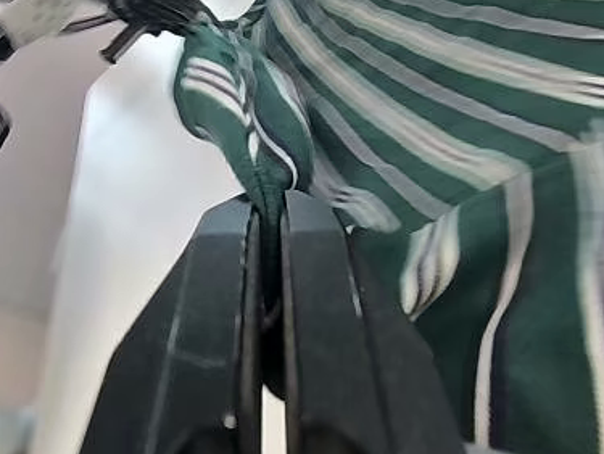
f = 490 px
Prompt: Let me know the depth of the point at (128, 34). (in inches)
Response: 16.0

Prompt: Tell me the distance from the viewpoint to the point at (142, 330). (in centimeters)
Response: 6.1

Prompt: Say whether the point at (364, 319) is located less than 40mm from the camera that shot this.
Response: No

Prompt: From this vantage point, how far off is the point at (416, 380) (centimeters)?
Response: 6.0

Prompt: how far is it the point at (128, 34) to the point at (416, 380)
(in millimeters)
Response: 427

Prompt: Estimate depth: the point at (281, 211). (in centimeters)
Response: 8.8

